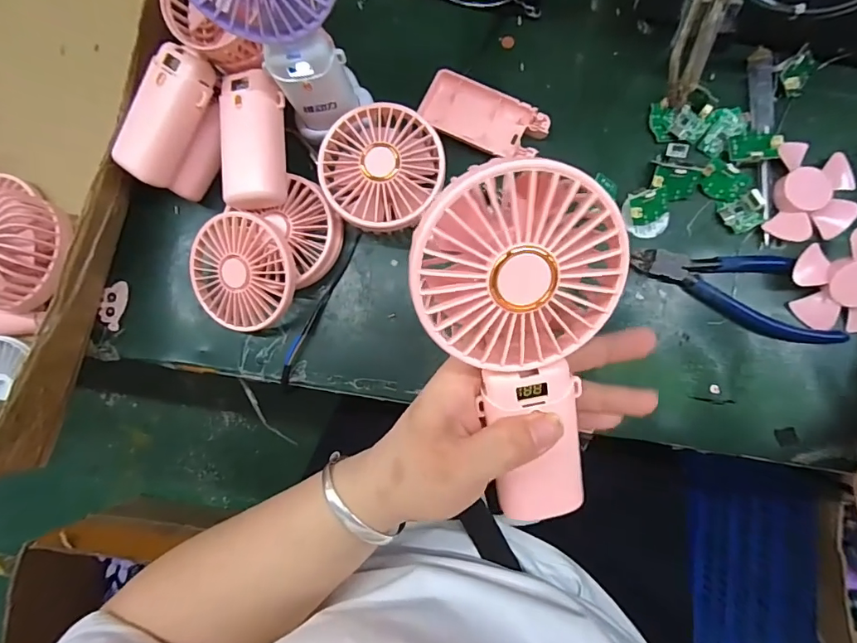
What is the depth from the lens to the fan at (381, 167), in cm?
33.8
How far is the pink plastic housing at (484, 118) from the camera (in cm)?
35.8
